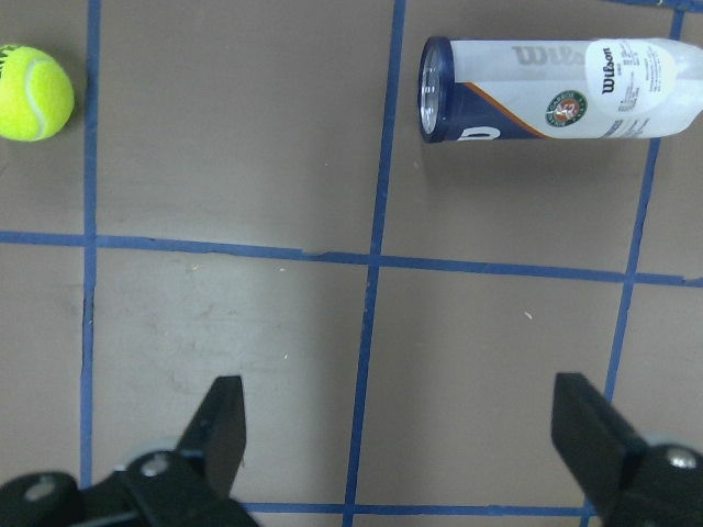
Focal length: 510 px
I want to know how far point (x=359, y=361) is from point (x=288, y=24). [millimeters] 294 millimeters
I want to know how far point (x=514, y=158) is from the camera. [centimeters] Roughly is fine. 45 centimeters
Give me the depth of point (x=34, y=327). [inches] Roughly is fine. 17 inches
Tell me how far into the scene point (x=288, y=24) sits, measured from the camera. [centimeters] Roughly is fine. 41 centimeters
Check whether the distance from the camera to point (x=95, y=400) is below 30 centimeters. No
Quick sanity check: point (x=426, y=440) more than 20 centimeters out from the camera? Yes
